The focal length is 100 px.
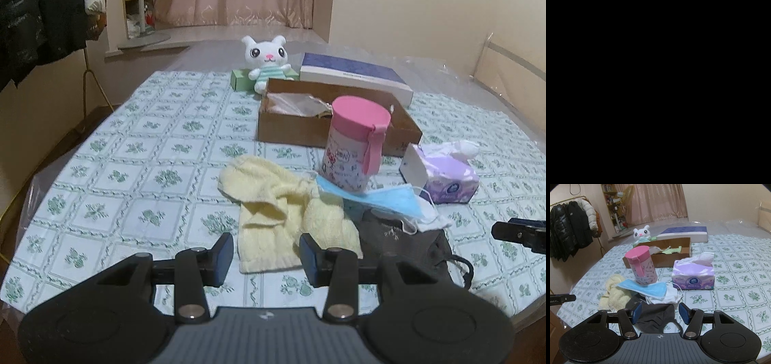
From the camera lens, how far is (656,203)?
69.62 inches

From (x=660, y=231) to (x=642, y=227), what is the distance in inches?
33.44

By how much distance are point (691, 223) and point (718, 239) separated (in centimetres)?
65.7

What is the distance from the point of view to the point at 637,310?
0.11 m

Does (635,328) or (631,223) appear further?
(631,223)

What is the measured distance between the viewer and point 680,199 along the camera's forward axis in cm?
155.3

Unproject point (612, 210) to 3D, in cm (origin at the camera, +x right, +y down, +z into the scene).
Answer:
(-95.1, -138.2, 156.1)

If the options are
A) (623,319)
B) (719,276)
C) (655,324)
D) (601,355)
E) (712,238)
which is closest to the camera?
(601,355)

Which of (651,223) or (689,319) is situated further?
(651,223)

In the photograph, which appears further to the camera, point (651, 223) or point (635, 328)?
point (651, 223)

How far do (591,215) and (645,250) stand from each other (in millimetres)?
1174

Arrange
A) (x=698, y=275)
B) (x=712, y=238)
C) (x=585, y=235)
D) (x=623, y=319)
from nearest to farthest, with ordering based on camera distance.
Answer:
(x=623, y=319)
(x=698, y=275)
(x=712, y=238)
(x=585, y=235)

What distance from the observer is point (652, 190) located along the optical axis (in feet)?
5.16

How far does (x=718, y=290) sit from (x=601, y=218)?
2.06 meters

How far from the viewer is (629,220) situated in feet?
6.84

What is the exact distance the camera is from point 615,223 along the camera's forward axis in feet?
5.80

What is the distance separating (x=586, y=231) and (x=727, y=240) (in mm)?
1404

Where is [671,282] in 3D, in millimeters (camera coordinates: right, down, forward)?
(42, 10, 386)

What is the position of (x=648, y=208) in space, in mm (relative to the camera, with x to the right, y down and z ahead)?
(-253, -1549, 1847)

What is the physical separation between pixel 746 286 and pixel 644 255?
378mm

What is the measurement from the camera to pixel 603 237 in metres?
1.62

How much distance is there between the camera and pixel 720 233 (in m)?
0.69

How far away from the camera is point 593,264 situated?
4.834 ft
